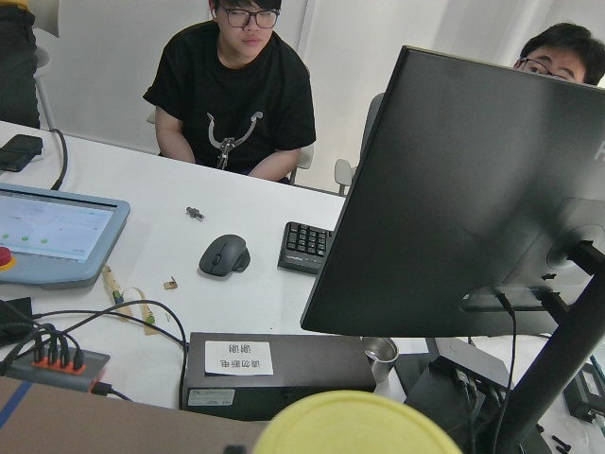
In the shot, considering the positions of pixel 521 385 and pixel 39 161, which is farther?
pixel 39 161

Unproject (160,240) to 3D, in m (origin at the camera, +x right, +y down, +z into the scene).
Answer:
(-0.256, 0.027, 0.780)

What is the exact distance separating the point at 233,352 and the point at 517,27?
1.66 m

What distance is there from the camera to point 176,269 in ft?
2.39

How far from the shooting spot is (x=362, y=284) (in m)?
0.45

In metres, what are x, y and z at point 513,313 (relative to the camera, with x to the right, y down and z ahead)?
(0.240, 0.100, 0.498)

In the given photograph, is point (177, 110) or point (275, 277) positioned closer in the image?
point (275, 277)

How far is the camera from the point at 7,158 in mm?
854

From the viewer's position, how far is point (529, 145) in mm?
375

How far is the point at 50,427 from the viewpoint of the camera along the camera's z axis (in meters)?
0.38

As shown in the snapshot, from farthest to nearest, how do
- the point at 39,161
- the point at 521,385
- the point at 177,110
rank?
the point at 177,110, the point at 39,161, the point at 521,385

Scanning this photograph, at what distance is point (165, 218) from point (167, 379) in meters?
0.36

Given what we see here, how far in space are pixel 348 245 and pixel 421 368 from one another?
1.098 feet

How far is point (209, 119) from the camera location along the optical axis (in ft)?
4.43

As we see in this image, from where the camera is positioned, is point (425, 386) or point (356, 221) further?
point (425, 386)

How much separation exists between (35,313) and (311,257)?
43.9 centimetres

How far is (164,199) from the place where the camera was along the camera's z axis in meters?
0.89

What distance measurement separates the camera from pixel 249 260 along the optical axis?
77.1 centimetres

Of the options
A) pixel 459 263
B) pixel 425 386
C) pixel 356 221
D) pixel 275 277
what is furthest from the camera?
pixel 275 277

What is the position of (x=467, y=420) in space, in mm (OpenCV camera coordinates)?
(209, 249, 557)

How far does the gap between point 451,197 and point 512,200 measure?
65mm

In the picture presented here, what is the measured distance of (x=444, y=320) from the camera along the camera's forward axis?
1.690 feet

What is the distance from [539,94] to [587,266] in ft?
0.67
